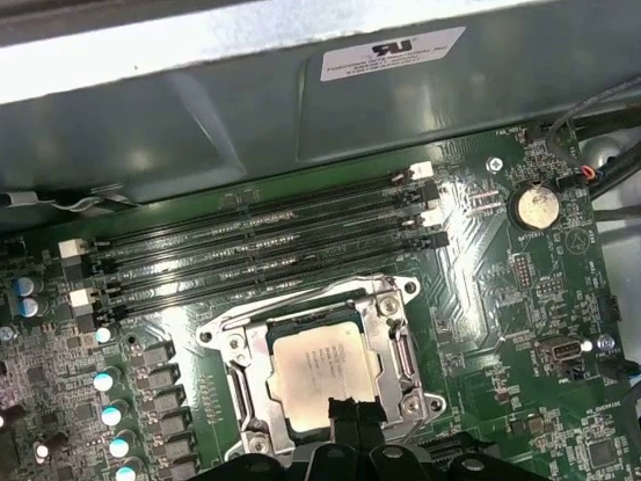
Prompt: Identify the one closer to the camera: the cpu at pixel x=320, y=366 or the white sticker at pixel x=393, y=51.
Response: the white sticker

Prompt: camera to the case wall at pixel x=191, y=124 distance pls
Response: approx. 12.4 cm

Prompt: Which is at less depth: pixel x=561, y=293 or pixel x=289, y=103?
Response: pixel x=289, y=103

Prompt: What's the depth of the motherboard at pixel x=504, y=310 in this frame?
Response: approx. 21.6 cm

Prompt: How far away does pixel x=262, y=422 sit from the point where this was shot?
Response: approx. 20.4 cm

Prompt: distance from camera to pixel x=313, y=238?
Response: approx. 20.9 cm

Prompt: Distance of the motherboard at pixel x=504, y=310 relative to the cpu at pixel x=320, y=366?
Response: approx. 9.2 cm

